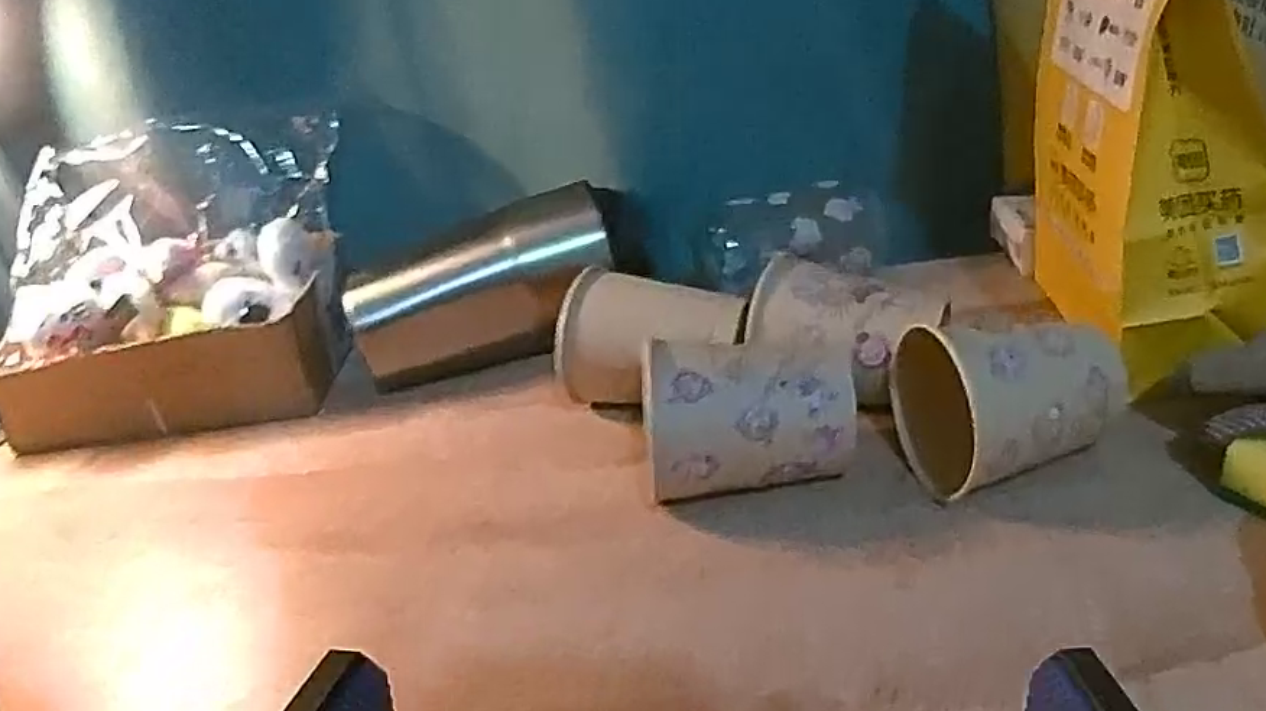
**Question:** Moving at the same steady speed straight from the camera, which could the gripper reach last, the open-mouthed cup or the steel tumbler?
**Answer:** the steel tumbler

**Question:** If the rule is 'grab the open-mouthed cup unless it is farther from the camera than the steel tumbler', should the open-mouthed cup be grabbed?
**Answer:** yes

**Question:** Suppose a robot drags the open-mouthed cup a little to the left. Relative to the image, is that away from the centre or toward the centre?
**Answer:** toward the centre

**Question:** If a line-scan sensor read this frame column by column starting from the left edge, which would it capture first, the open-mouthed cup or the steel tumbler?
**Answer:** the steel tumbler

